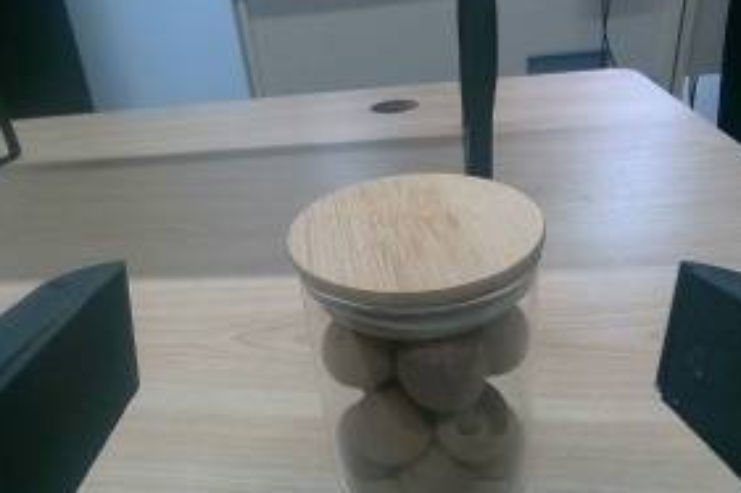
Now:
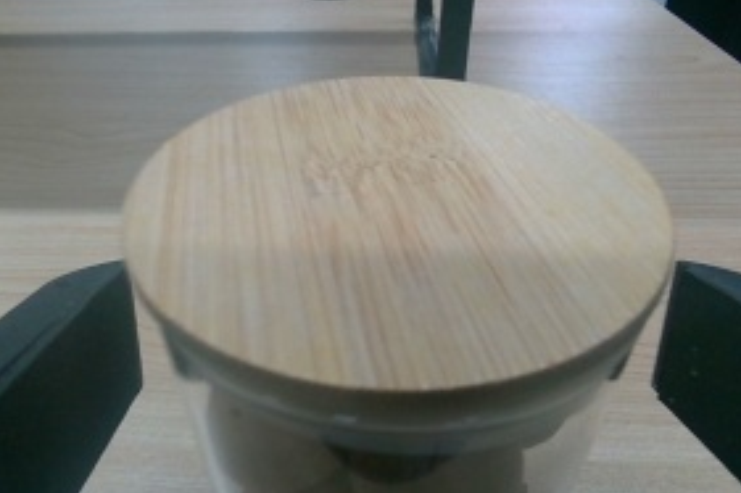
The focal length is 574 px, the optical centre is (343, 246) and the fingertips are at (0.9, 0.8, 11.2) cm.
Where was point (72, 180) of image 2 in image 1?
[201, 254]
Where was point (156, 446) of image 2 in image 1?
[276, 416]
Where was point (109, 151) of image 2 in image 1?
[229, 237]
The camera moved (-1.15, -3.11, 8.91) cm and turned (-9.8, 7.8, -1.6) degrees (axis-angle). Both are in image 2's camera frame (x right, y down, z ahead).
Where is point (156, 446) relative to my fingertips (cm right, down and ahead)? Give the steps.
Match in image 1: (276, 416)
Lens distortion: small
Corrected for the turn = (276, 416) rotated by (9.8, -7.8, 1.6) degrees = (195, 313)
Parallax in y = 313 - 446 = -133 px
Pixels from centre = 313 - 246 = 67 px
Depth = (focal length × move down - pixels from centre × move ahead) / parallax = (574 × (-3.11) - 67 × 8.91) / (-133) = (-1785.14 - 596.97) / (-133) = -2382.11 / (-133) = 17.9 cm
Right of the camera = (x - centre x) × depth / focal length = (156 - 343) × 17.9 / 574 = -5.8 cm
Down from the camera = (y - centre y) × depth / focal length = (446 - 246) × 17.9 / 574 = 6.2 cm
Offset = (right, down, depth) - fingertips = (-5.8, 6.2, 17.9) - (0.9, 0.8, 11.2) = (-6.7, 5.4, 6.7) cm
Between the fingers? no
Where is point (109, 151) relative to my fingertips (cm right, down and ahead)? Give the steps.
Match in image 1: (229, 237)
Lens distortion: small
Corrected for the turn = (229, 237) rotated by (9.8, -7.8, 1.6) degrees = (144, 131)
Parallax in x = 144 - 109 = 35 px
Pixels from centre = 144 - 343 = -199 px
Depth = (focal length × move right - pixels from centre × move ahead) / parallax = (574 × (-1.15) - (-199) × 8.91) / 35 = (-660.1 - (-1773.09)) / 35 = 1112.99 / 35 = 31.8 cm
Right of the camera = (x - centre x) × depth / focal length = (109 - 343) × 31.8 / 574 = -13.0 cm
Down from the camera = (y - centre y) × depth / focal length = (151 - 246) × 31.8 / 574 = -5.3 cm
Offset = (right, down, depth) - fingertips = (-13.0, -5.3, 31.8) - (0.9, 0.8, 11.2) = (-13.9, -6.1, 20.6) cm
Between the fingers? no
